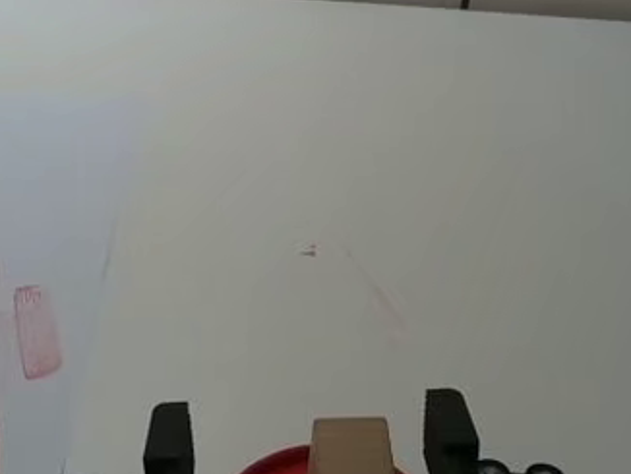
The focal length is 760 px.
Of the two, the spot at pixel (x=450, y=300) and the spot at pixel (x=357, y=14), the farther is the spot at pixel (x=357, y=14).
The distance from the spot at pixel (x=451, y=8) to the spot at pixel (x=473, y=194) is 18.4 centimetres.
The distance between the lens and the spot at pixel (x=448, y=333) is 28.6 centimetres.
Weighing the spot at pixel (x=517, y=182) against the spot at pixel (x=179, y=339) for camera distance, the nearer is the spot at pixel (x=179, y=339).
